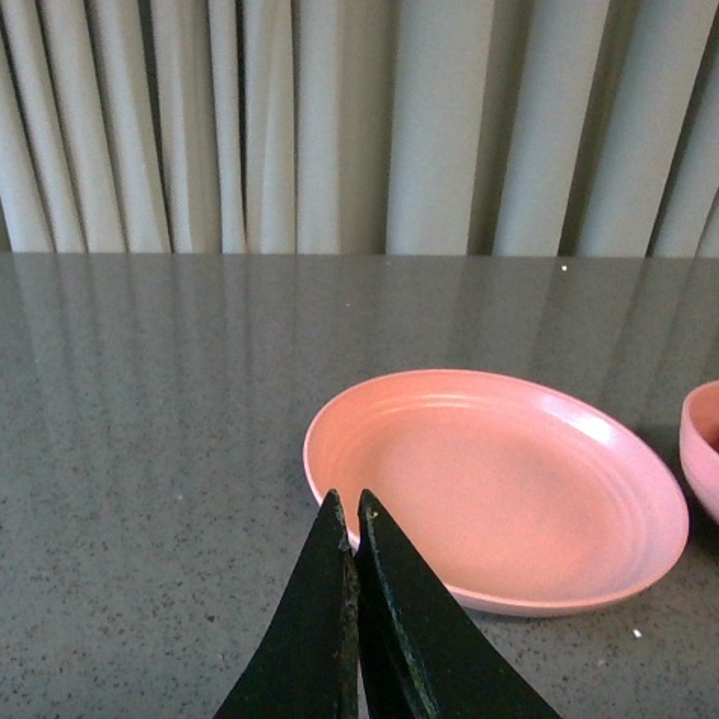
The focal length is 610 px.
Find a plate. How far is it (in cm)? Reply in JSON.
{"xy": [536, 506], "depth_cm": 33.2}
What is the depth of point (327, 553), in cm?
8.0
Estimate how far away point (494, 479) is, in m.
0.35
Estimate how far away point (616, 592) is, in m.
0.25
